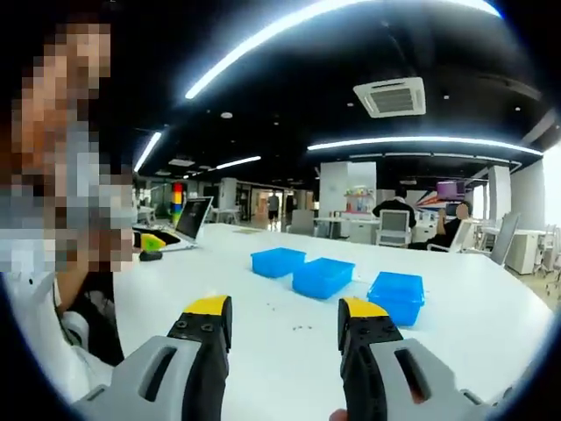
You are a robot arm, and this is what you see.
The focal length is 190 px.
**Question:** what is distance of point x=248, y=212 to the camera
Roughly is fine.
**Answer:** Approximately 17 ft.

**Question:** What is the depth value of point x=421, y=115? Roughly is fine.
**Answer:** Approximately 7 ft.

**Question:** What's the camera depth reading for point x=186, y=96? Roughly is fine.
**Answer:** Approximately 7 ft.

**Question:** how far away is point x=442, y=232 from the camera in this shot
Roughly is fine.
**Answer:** Approximately 5 ft.

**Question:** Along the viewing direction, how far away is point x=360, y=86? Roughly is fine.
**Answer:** Approximately 6 ft.

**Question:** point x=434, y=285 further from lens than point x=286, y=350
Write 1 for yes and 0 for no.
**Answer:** 1

